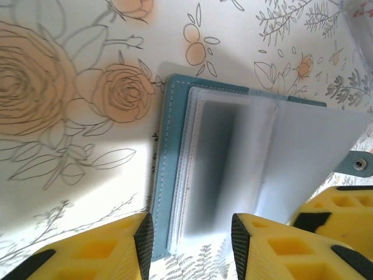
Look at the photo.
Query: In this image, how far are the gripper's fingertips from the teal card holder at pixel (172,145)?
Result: About 41 mm
